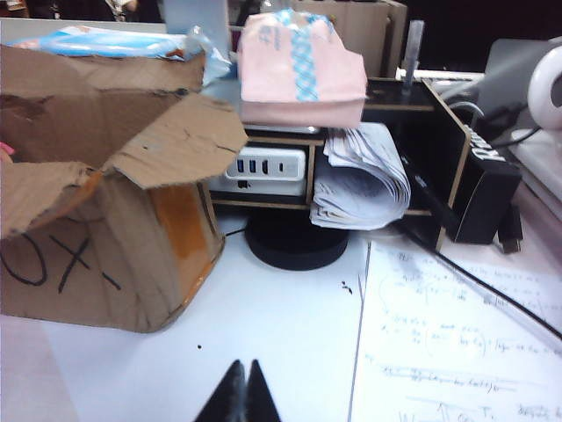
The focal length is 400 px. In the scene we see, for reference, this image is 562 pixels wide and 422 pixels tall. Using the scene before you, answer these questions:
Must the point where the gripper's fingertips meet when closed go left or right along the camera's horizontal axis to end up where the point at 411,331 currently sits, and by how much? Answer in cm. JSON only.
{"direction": "right", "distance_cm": 10.5}

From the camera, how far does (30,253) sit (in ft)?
0.884

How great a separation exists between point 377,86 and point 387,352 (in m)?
0.333

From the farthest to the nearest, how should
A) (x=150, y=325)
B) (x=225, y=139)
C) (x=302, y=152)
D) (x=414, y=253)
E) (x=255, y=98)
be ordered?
(x=414, y=253) → (x=302, y=152) → (x=255, y=98) → (x=150, y=325) → (x=225, y=139)

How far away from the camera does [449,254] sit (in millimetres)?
398

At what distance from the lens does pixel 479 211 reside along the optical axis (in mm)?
389

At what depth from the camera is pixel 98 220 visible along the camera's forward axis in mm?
238

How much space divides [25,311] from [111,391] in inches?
4.11

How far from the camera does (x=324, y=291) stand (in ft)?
1.128

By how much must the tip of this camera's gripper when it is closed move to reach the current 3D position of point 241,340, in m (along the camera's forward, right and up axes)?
(0.198, -0.024, -0.059)

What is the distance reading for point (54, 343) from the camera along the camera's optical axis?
287 mm

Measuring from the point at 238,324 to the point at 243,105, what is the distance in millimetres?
173

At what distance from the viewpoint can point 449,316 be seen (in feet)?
1.061

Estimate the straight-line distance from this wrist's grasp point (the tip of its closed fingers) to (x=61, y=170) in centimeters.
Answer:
16.9

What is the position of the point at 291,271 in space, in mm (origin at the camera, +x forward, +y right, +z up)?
(366, 5, -56)

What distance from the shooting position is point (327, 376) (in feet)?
0.886

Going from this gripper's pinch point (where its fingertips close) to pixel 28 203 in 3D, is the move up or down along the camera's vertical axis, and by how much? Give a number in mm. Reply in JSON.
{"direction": "up", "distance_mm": 40}

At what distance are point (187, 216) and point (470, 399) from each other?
0.228 meters

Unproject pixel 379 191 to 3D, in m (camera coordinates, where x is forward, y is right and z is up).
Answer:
(0.358, 0.084, 0.017)

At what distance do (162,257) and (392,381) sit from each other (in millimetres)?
175

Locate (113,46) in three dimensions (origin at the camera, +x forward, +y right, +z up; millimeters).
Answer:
(375, -161, 153)

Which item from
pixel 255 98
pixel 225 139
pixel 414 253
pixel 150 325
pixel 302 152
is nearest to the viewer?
pixel 225 139

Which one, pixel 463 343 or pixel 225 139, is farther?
pixel 463 343

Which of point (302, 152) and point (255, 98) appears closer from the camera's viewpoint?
point (255, 98)

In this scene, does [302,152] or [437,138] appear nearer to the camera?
[302,152]

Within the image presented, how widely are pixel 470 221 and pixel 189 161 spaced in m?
0.293

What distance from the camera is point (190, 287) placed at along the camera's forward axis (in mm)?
314
